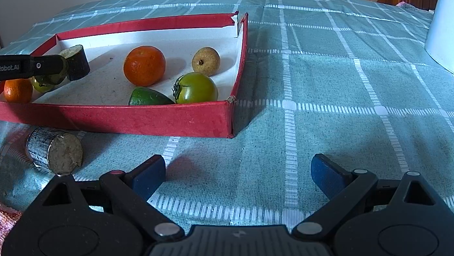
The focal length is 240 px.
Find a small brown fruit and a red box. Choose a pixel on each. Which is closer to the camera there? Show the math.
Small brown fruit: at (205, 61), depth ≈ 23.2 cm
Red box: at (99, 113), depth ≈ 16.3 cm
Depths: 16.3 < 23.2
Closer: red box
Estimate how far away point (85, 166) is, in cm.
15.3
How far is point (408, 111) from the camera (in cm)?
19.8
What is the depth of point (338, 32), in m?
0.35
